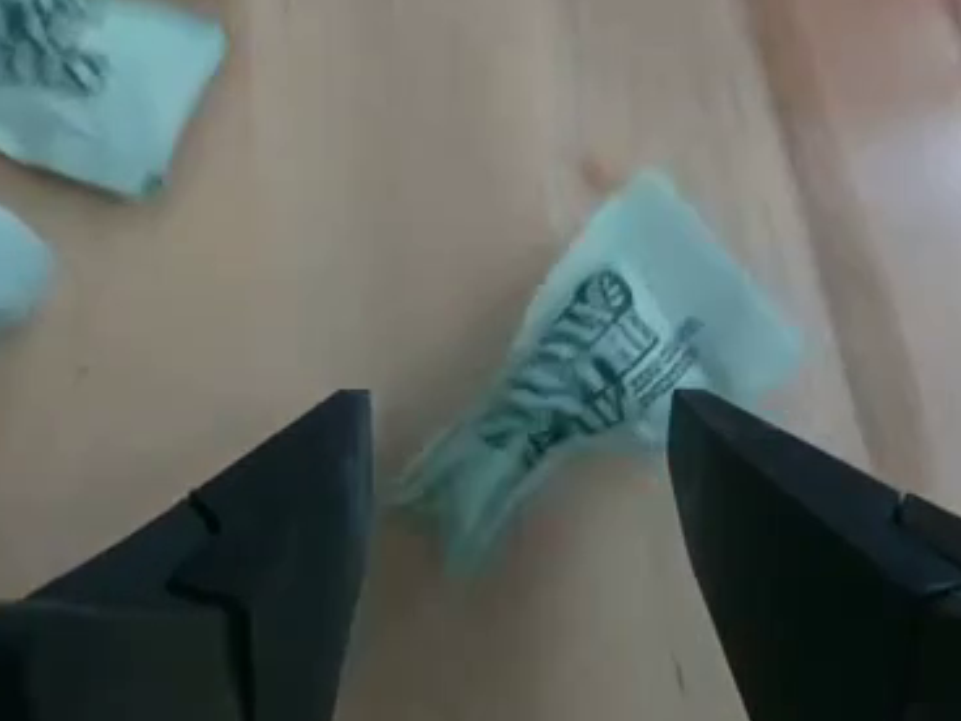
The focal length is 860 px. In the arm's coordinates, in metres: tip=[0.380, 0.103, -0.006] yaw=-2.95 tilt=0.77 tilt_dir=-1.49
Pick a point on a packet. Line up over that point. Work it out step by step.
Packet: pixel (654, 322)
Going straight down, the gripper lands at: (542, 437)
Error right in the image: about 0.015 m
Error up in the image: about 0.015 m
Image right, in the arm's axes = (cos(yaw), sin(yaw)) = (cos(-2.95), sin(-2.95)) = (-0.982, -0.190)
Image up, in the arm's axes = (-sin(yaw), cos(yaw)) = (0.190, -0.982)
Move = error right * image right + error up * image up = 0.015 * (-0.982, -0.190) + 0.015 * (0.190, -0.982) = (-0.012, -0.018) m
Goal = tip + move = (0.380, 0.103) + (-0.012, -0.018) = (0.368, 0.085) m
Distance to move = sqrt((-0.012)^2 + (-0.018)^2) = 0.022 m
Lined up already (within 0.02 m)? 0.022 >= 0.02, so no
